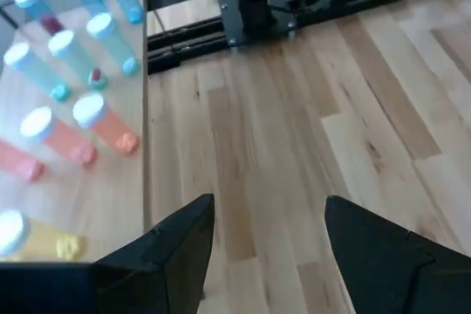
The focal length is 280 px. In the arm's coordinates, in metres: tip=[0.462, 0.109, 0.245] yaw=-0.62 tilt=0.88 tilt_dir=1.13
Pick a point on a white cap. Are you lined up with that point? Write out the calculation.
White cap: pixel (6, 232)
Where the gripper would land if it went straight down: (304, 280)
Offset right in the image ≈ -0.180 m
Offset up in the image ≈ 0.011 m
Image right, in the arm's axes = (cos(yaw), sin(yaw)) = (cos(-0.62), sin(-0.62)) = (0.814, -0.581)
Image up, in the arm's axes = (-sin(yaw), cos(yaw)) = (0.581, 0.814)
Move = offset right × image right + offset up × image up = -0.180 × (0.814, -0.581) + 0.011 × (0.581, 0.814) = (-0.140, 0.114) m
New position = tip + move = (0.462, 0.109) + (-0.140, 0.114) = (0.322, 0.223) m
Length of the move = √((-0.140)² + 0.114²) = 0.181 m
Lined up (within 0.02 m)? 0.181 ≥ 0.02, so no
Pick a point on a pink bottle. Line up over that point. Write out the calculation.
Pink bottle: pixel (44, 129)
Where the gripper would land if it went straight down: (304, 280)
Offset right in the image ≈ -0.183 m
Offset up in the image ≈ 0.092 m
Image right, in the arm's axes = (cos(yaw), sin(yaw)) = (cos(-0.62), sin(-0.62)) = (0.814, -0.581)
Image up, in the arm's axes = (-sin(yaw), cos(yaw)) = (0.581, 0.814)
Move = offset right × image right + offset up × image up = -0.183 × (0.814, -0.581) + 0.092 × (0.581, 0.814) = (-0.096, 0.181) m
New position = tip + move = (0.462, 0.109) + (-0.096, 0.181) = (0.366, 0.290) m
Length of the move = √((-0.096)² + 0.181²) = 0.205 m
Lined up before moving (within 0.02 m)? 0.205 ≥ 0.02, so no
